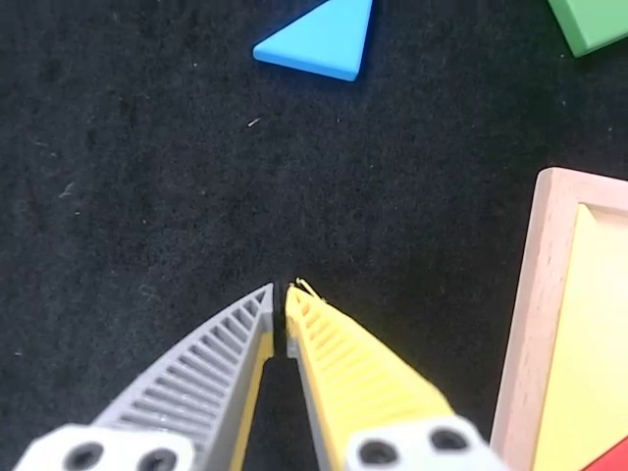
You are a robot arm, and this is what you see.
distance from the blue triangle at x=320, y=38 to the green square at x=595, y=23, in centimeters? The distance is about 9cm.
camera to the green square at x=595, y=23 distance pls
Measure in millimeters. 146mm.
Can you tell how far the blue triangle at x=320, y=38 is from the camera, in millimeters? 140mm, roughly.
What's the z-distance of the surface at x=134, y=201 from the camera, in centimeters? The depth is 14cm.
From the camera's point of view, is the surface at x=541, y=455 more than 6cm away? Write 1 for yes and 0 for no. 1
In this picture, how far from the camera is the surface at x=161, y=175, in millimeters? I'd estimate 141mm.
